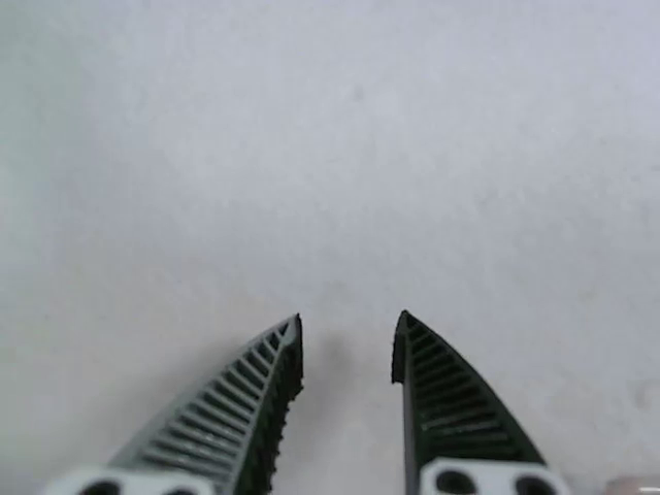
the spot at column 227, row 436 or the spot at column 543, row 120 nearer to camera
the spot at column 227, row 436
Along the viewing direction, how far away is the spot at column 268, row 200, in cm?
14.6 cm
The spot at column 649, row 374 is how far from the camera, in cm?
14.3 cm
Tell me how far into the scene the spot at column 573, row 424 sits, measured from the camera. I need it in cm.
14.1 cm
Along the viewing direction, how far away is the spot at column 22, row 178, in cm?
14.4 cm
